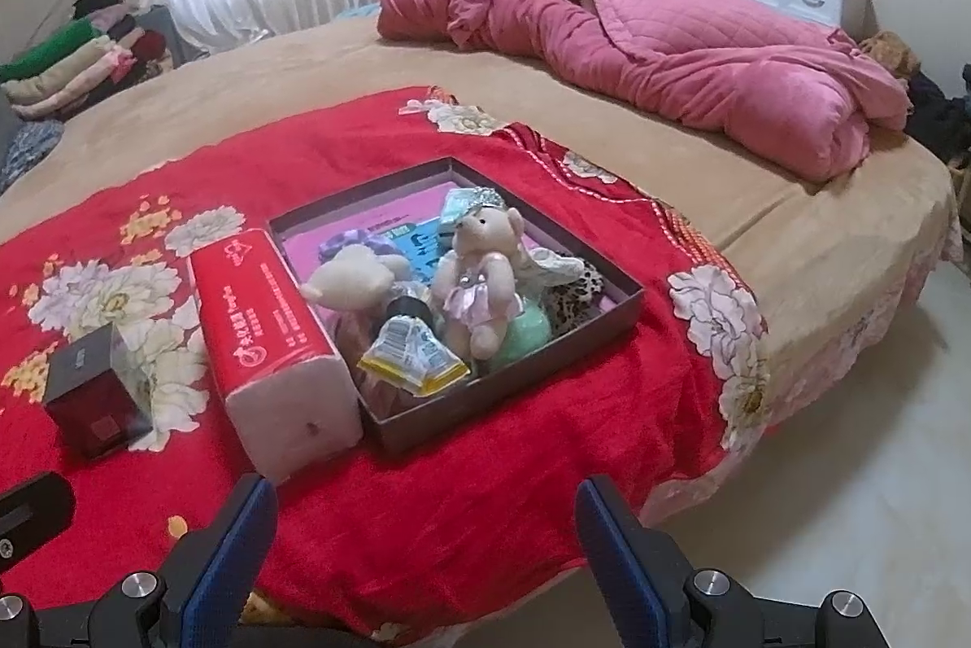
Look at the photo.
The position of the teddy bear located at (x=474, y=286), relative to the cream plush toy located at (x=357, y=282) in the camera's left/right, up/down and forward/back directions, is 3.0 inches to the right, 0.1 inches down and 0.1 inches back.
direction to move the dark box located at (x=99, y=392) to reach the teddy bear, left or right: right
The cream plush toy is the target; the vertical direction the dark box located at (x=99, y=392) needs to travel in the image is up.
